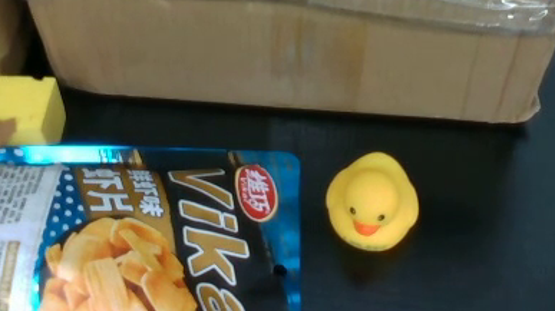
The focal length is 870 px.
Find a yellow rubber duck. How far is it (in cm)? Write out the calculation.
Location: (372, 198)
Endpoints: (350, 165), (394, 244)
Apparent span = sqrt((394 - 350)**2 + (244 - 165)**2) = 90 px
Actual span ~ 4.5 cm
Distance = focal length * actual span / apparent span = 870 * 4.5 / 90 = 43.5 cm
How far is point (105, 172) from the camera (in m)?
0.450
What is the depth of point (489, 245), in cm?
45.7
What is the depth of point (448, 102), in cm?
49.2
